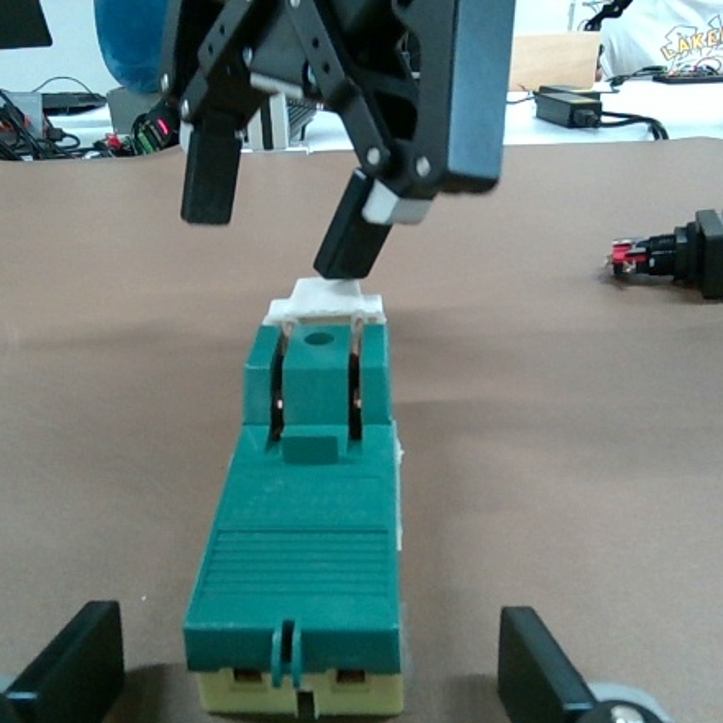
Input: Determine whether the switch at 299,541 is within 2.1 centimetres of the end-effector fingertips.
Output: No.
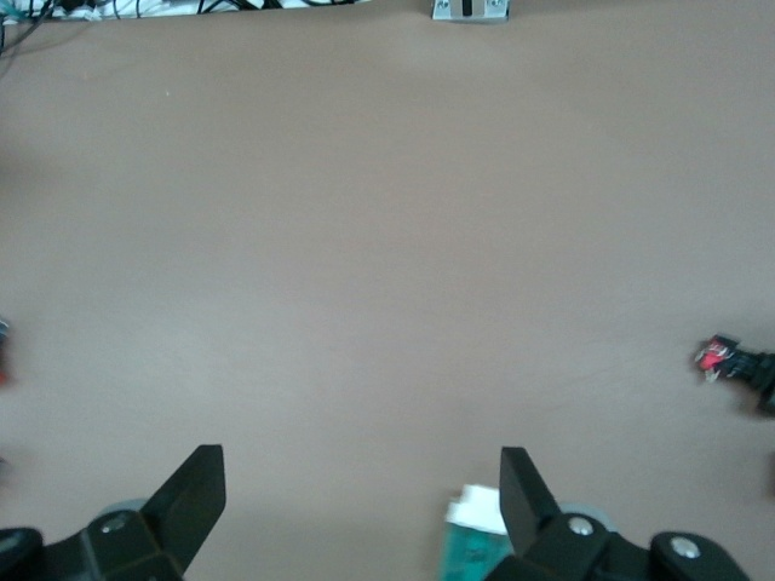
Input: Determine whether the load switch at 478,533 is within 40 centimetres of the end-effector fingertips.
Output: Yes.
